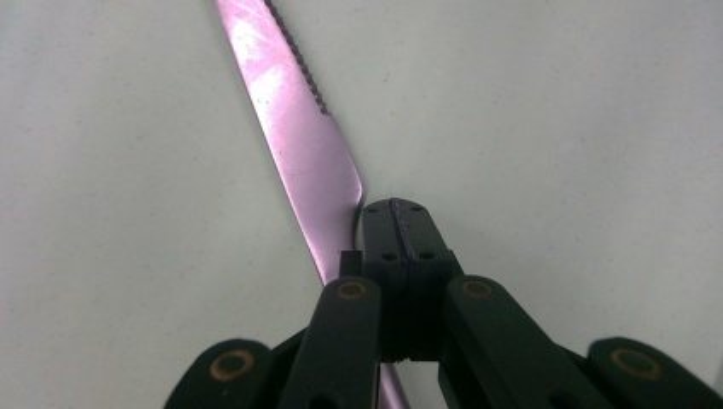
Input: How far is the knife at (x=294, y=128) from me, looking through this camera? (Unit: millimeters) Reply in plain English.
Output: The camera is 103 mm from the knife at (x=294, y=128).
Input: what is distance of the surface at (x=604, y=16) to the camera
(Unit: millimeters) Reply in plain English.
Output: I'd say 124 mm.
Input: Tell me how far into the scene the surface at (x=159, y=82) sits, measured from the camera. (Unit: millimeters) Reply in plain English.
Output: 120 mm, roughly.
Input: At what distance from the camera does the surface at (x=556, y=227) appear? (Unit: millimeters) Reply in plain English.
Output: 123 mm, roughly.
Input: From the camera, how far is the surface at (x=669, y=111)? (Unit: millimeters) Reply in plain English.
Output: I'd estimate 124 mm.
